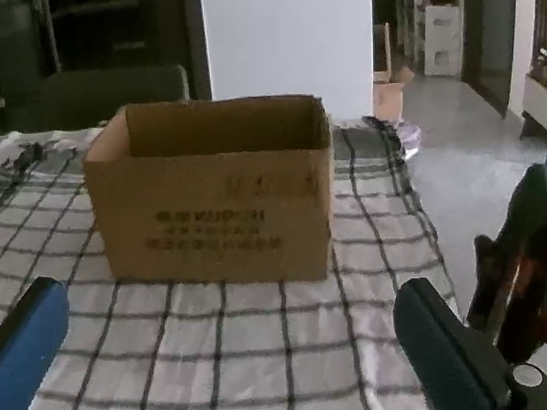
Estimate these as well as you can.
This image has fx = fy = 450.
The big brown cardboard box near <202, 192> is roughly 22.5 centimeters across.
